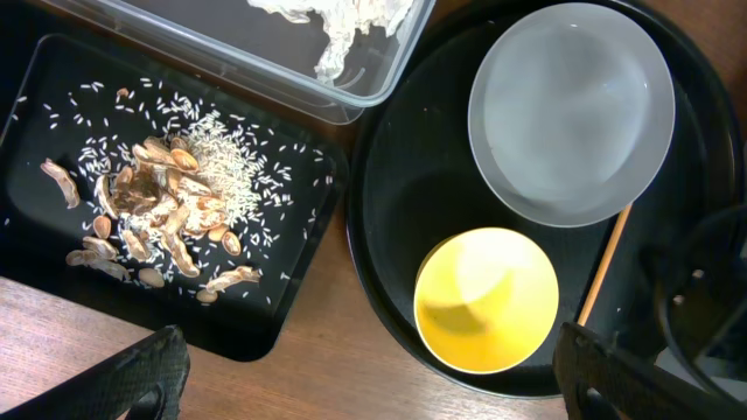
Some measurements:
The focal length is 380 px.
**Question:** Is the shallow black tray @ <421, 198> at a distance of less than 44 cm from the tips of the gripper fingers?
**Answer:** Yes.

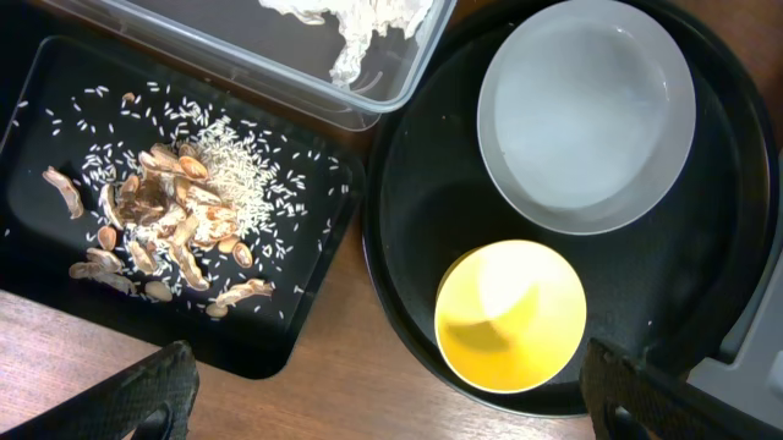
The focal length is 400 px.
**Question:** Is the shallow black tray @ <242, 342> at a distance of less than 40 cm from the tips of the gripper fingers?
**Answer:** Yes.

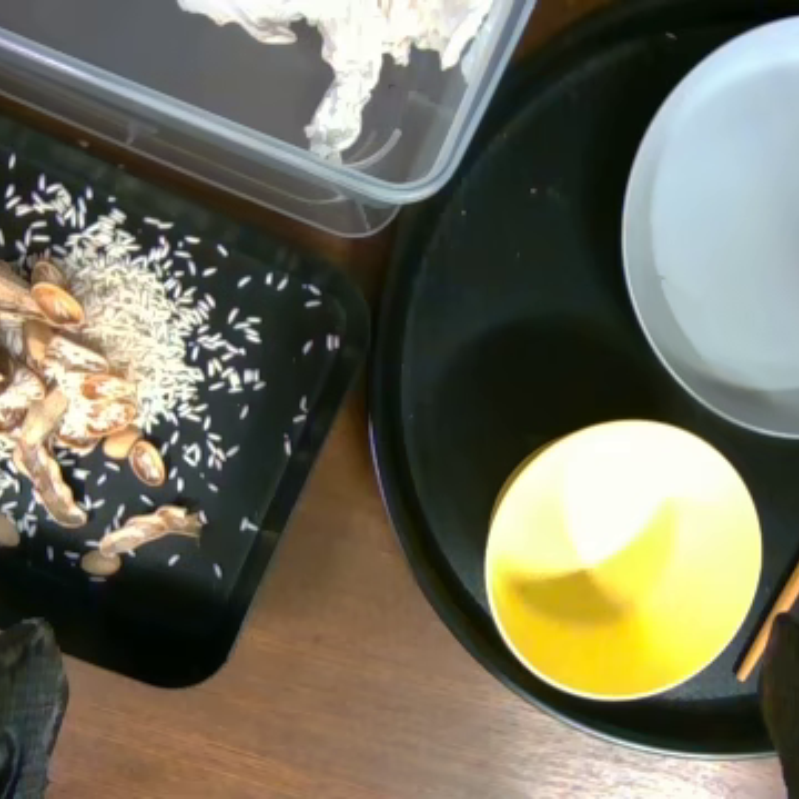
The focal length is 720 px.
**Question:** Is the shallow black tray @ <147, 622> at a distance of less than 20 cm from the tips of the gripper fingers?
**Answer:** No.

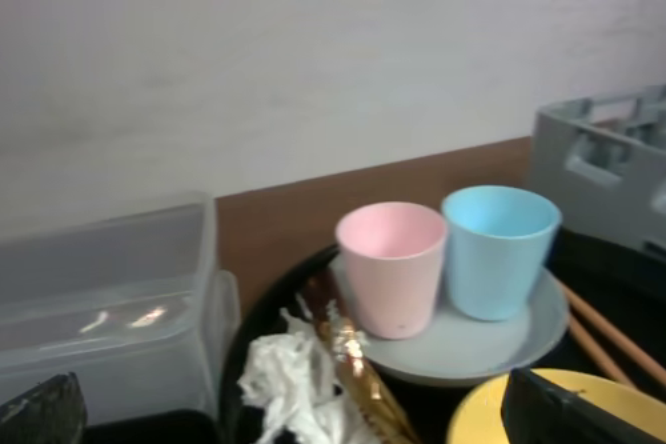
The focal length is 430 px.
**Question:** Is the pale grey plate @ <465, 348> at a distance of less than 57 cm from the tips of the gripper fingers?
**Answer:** Yes.

